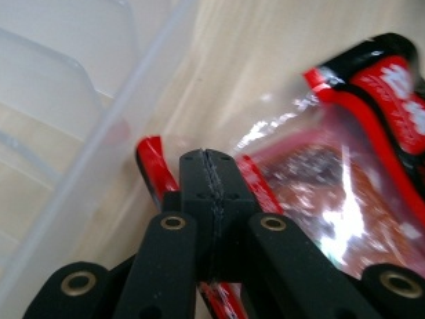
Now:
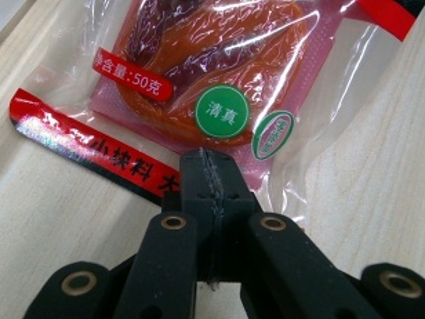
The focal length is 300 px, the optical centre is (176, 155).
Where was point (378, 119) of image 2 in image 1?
out of view
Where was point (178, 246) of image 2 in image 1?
on the gripper
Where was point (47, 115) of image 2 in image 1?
hidden
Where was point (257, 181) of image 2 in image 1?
hidden
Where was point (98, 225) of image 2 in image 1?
out of view
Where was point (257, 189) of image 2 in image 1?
hidden
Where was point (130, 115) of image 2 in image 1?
hidden
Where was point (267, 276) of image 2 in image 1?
on the gripper
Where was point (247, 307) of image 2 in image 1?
on the gripper
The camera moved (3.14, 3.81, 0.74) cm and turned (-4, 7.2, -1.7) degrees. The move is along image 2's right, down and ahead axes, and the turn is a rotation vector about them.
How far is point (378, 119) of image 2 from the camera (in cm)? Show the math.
Same point in image 1: out of view, so can't triangulate
Depth by eye ≈ 13.2 cm
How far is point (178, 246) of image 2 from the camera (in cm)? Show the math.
Same point in image 1: it moves with the camera, so can't triangulate
Depth by eye ≈ 6.0 cm
